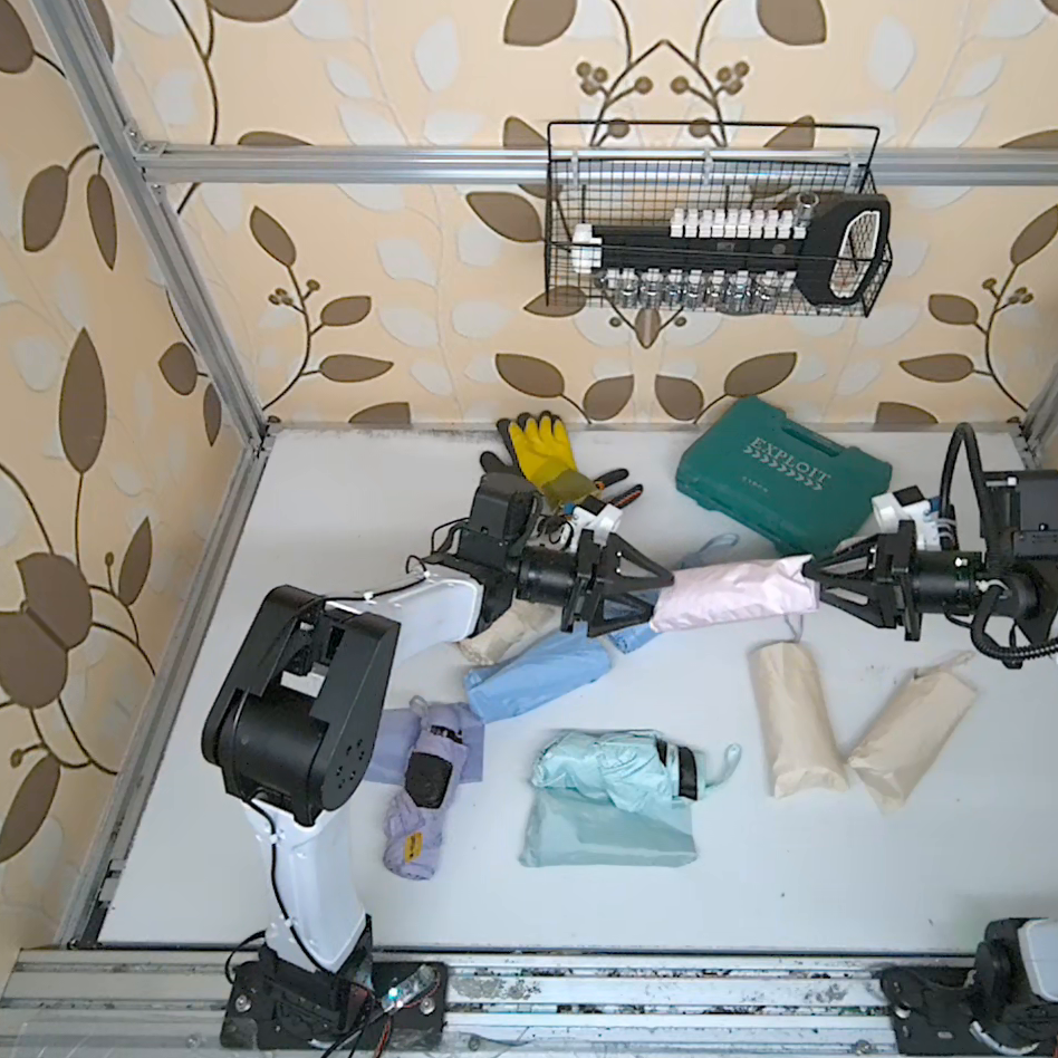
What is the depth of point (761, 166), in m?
0.915
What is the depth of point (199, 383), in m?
1.131
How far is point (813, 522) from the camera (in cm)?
106.4
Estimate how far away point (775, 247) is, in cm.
86.2
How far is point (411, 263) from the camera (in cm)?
104.9
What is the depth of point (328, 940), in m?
0.627
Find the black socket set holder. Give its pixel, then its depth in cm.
(828, 248), 85.3 cm
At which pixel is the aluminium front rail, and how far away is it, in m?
(37, 1006), 0.768 m
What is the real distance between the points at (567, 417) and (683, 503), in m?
0.235
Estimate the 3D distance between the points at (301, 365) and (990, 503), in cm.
92.4
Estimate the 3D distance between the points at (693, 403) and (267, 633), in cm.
82.1
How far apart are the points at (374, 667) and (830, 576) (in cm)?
43.3
